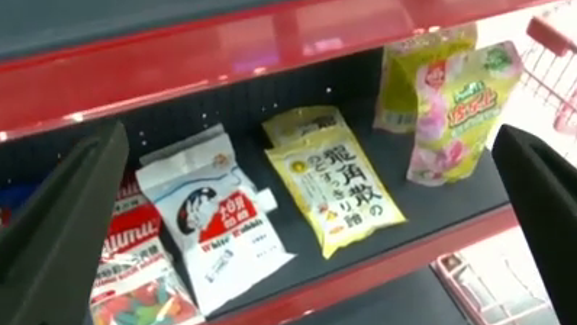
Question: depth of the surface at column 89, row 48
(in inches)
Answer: 10.0 in.

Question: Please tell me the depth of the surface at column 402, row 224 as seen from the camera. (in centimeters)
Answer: 67.4 cm.

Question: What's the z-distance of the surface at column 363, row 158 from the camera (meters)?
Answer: 0.712 m.

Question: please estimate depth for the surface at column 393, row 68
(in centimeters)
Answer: 69.3 cm.

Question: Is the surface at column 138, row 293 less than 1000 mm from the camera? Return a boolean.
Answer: True

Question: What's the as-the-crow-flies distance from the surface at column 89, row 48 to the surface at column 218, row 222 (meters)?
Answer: 0.385 m.

